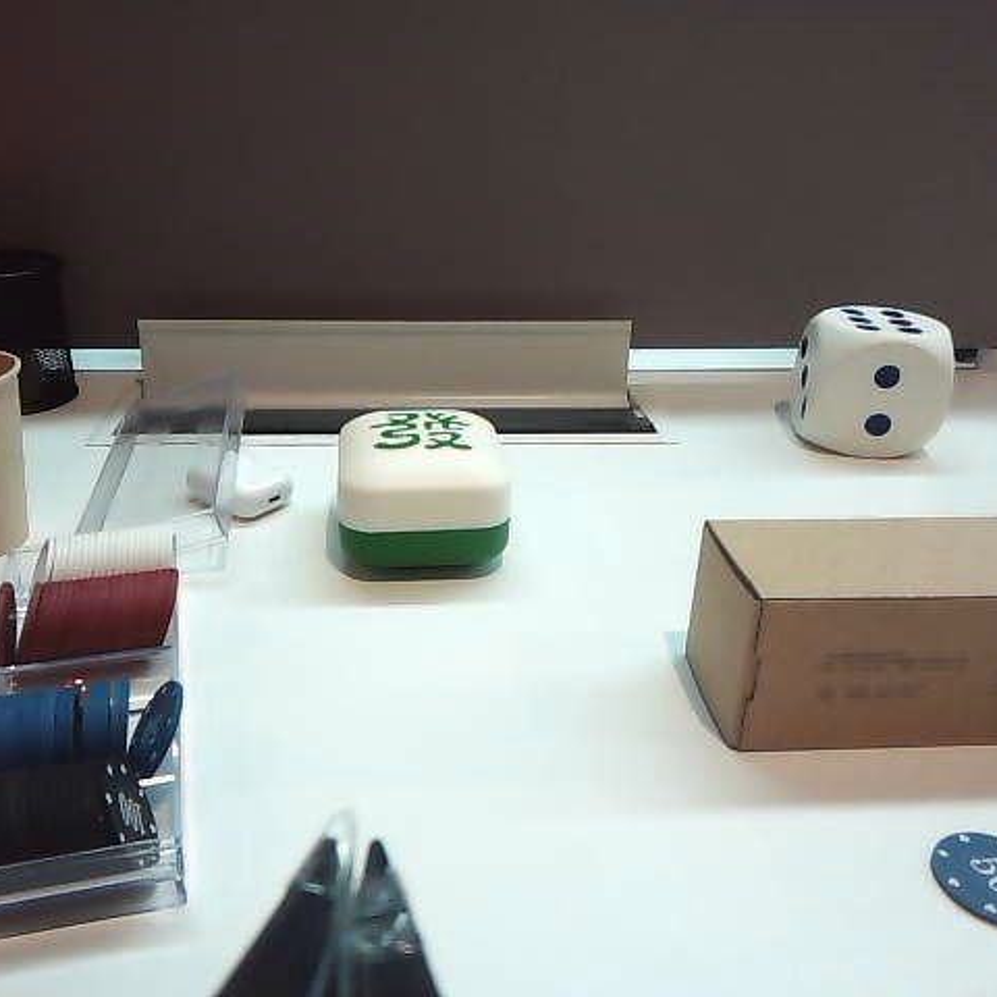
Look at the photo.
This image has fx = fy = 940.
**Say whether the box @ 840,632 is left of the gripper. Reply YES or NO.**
NO.

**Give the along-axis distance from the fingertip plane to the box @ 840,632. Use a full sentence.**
Moving straight along its axis, the tool tip reaches the level of the box @ 840,632 after 21.2 centimetres.

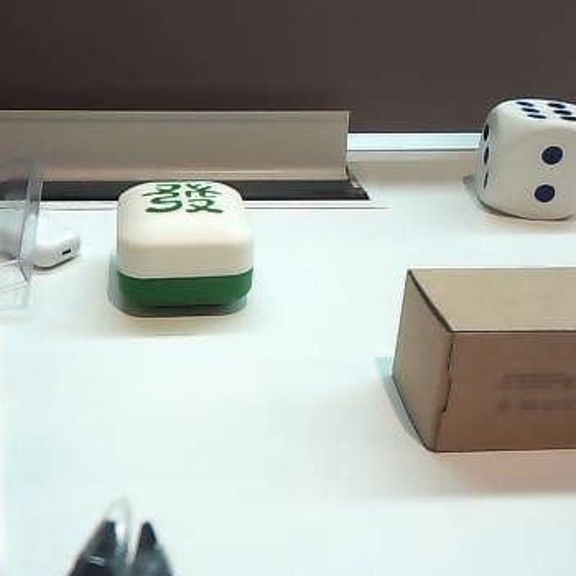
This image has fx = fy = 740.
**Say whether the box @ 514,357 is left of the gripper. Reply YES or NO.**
NO.

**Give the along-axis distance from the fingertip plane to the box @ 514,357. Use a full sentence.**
Moving straight along its axis, the tool tip reaches the level of the box @ 514,357 after 21.1 centimetres.

